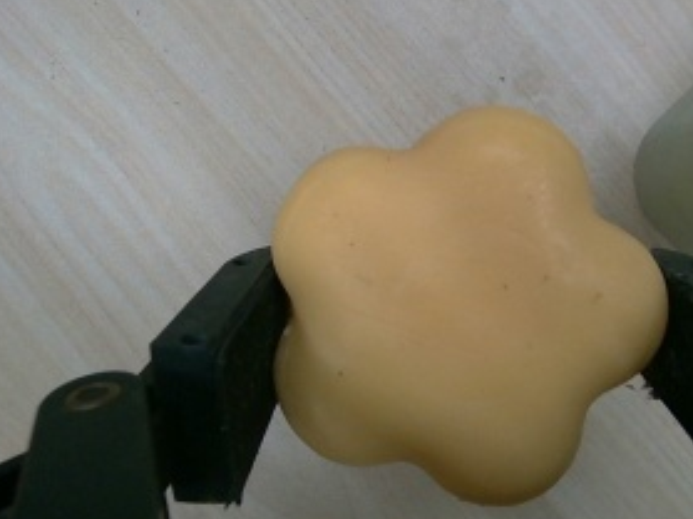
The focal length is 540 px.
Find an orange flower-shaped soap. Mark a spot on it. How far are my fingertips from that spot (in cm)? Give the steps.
Where the fingertips would meet: pixel (456, 279), depth ~ 11.2 cm
Orange flower-shaped soap: pixel (478, 299), depth ~ 7.4 cm
Ahead = object depth - fingertip depth = 7.4 - 11.2 = -3.8 cm
Right of the fingertips ~ 0.0 cm
Down from the fingertips ~ 0.1 cm
Straight-line distance = sqrt(ahead**2 + right**2 + down**2) = sqrt((-3.8)**2 + 0.0**2 + 0.1**2) = 3.8 cm
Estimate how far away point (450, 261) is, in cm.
7.5
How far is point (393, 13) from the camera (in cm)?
14.8
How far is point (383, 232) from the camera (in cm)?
7.6
